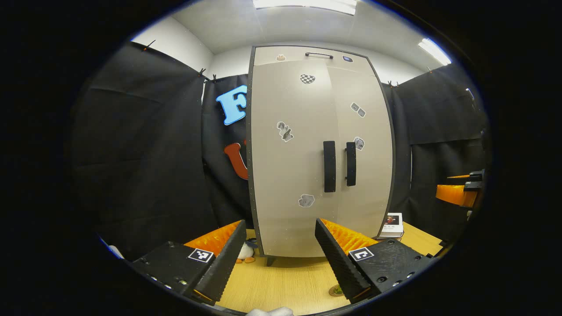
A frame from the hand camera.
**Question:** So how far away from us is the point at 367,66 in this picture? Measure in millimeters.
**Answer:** 378 millimeters

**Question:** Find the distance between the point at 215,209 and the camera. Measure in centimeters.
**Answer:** 99.7 centimeters

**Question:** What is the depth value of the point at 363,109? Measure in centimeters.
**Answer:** 38.2 centimeters

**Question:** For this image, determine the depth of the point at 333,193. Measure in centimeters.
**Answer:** 35.9 centimeters

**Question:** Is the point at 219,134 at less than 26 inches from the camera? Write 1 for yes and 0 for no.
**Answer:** 0

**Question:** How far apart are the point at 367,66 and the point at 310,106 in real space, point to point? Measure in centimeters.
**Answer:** 39.6 centimeters

